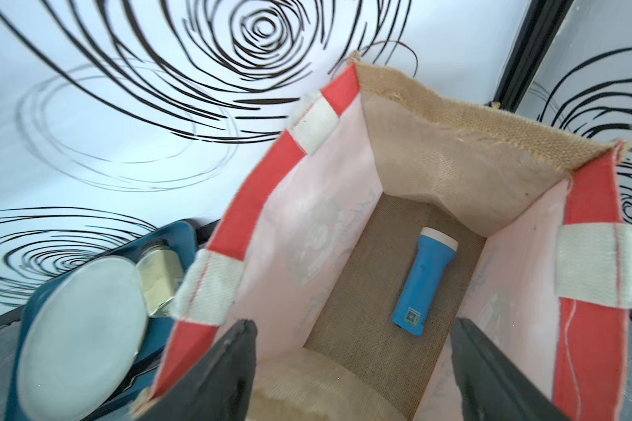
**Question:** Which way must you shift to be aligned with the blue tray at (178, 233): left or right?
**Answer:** Should be left.

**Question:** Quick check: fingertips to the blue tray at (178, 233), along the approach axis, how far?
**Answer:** That'd be 292 millimetres.

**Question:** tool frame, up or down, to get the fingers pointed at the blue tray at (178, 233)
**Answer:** Shift down.

